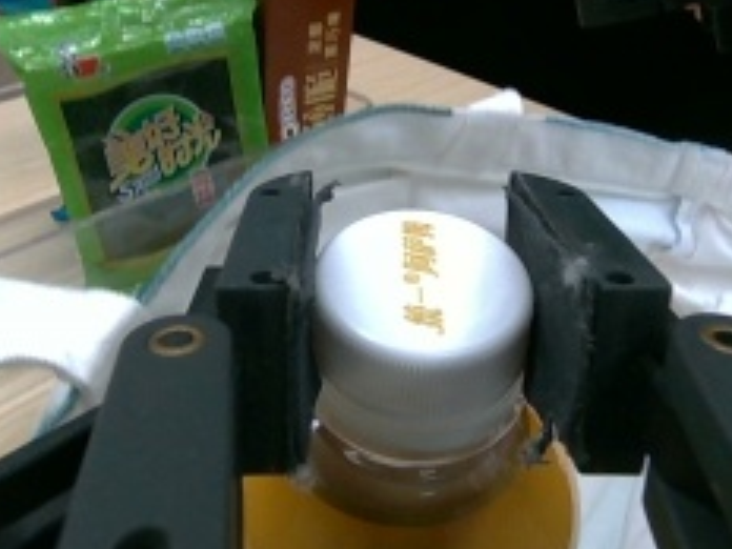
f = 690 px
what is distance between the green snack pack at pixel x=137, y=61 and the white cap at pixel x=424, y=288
approximately 25.1 centimeters
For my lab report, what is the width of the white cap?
approximately 2.6 centimeters
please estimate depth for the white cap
approximately 9.1 centimeters
